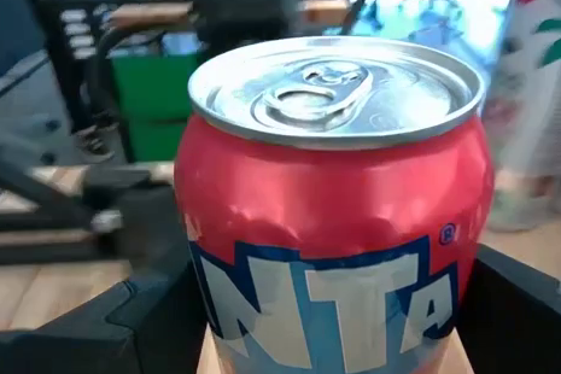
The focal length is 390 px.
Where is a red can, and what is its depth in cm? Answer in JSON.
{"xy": [332, 214], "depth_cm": 6.3}
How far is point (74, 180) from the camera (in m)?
0.554
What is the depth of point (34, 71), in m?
3.015
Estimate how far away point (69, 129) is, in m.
2.251
